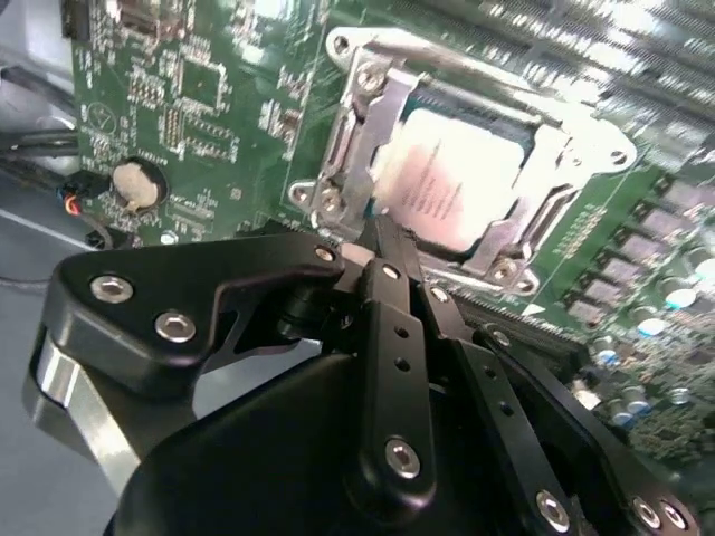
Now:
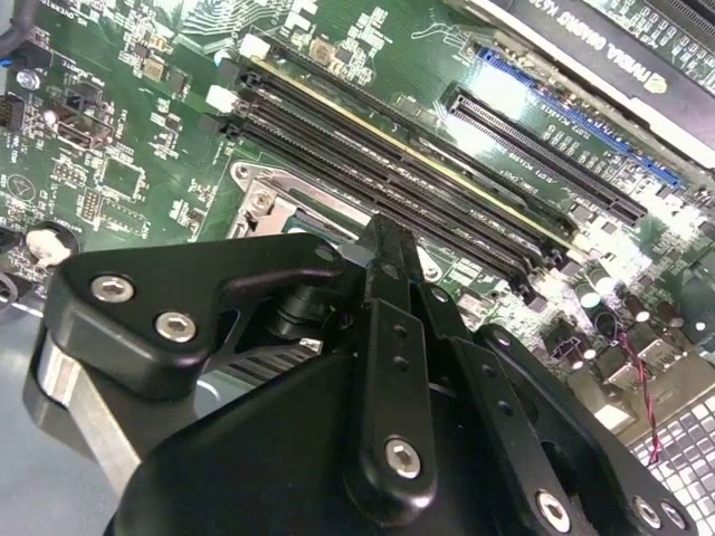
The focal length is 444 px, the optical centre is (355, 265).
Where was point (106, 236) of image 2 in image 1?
[193, 164]
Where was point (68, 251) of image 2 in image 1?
[155, 189]
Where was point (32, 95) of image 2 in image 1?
out of view
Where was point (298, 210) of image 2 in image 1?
[421, 84]
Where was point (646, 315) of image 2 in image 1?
out of view
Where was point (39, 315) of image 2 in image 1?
hidden
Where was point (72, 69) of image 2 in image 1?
out of view
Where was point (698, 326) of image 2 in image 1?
out of view
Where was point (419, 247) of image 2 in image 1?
[599, 118]
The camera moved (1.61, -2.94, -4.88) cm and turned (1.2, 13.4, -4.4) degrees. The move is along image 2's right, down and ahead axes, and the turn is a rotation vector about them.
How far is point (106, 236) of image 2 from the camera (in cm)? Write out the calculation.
Same point in image 1: (193, 164)
Lens distortion: small
Without the rotation = (193, 164) rotated by (-1.2, -13.4, 4.4) degrees = (73, 144)
Shift in y = 144 - 236 = -92 px
Pixels from centre = 144 - 265 = -121 px
Depth = (focal length * move down - pixels from centre * move ahead) / shift = (444 * (-2.94) - (-121) * (-4.88)) / (-92) = (-1305.36 - 590.48) / (-92) = -1895.84 / (-92) = 20.6 cm
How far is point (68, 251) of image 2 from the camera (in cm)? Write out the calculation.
Same point in image 1: (155, 189)
Lens distortion: small
Without the rotation = (155, 189) rotated by (-1.2, -13.4, 4.4) degrees = (21, 166)
Shift in y = 166 - 251 = -85 px
Pixels from centre = 166 - 265 = -99 px
Depth = (focal length * move down - pixels from centre * move ahead) / shift = (444 * (-2.94) - (-99) * (-4.88)) / (-85) = (-1305.36 - 483.12) / (-85) = -1788.48 / (-85) = 21.0 cm
